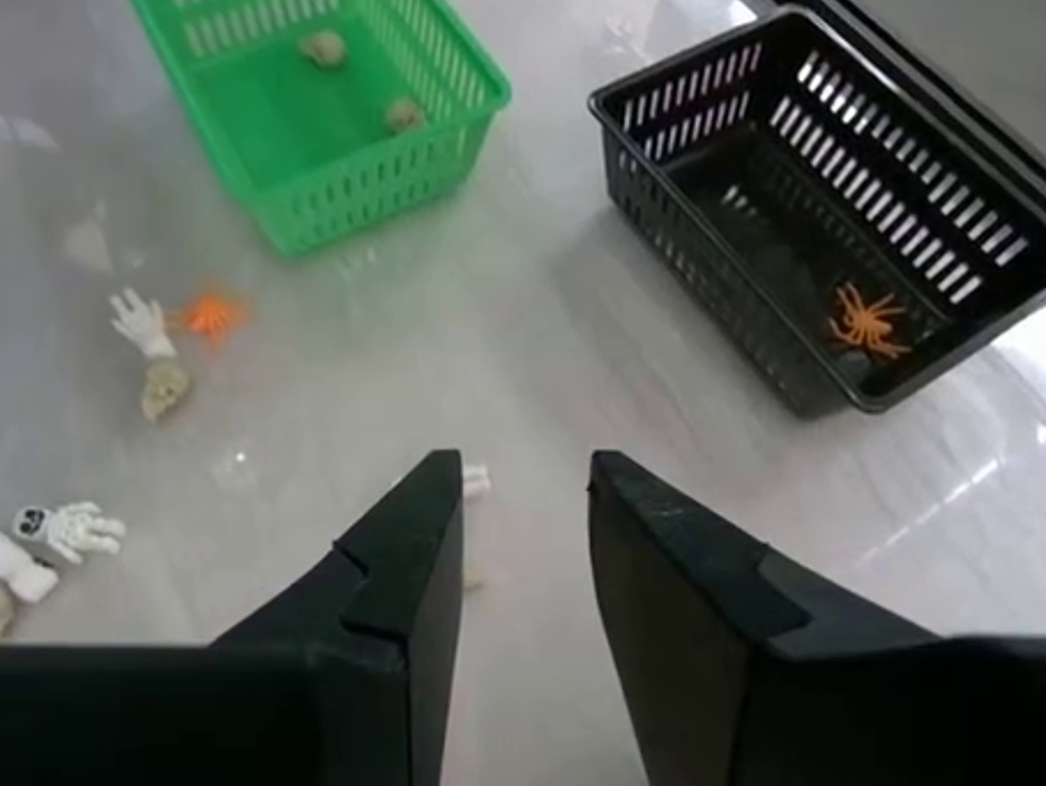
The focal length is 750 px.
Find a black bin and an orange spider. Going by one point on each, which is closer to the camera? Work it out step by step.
Black bin: at (805, 194), depth ~ 33.3 cm
Orange spider: at (867, 328), depth ~ 29.9 cm
Compare the depths: 29.9 < 33.3
Closer to the camera: orange spider
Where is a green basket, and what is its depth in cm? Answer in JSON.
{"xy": [323, 174], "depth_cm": 26.9}
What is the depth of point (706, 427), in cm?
28.6
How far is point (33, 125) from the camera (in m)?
0.346
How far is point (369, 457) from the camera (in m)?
0.278
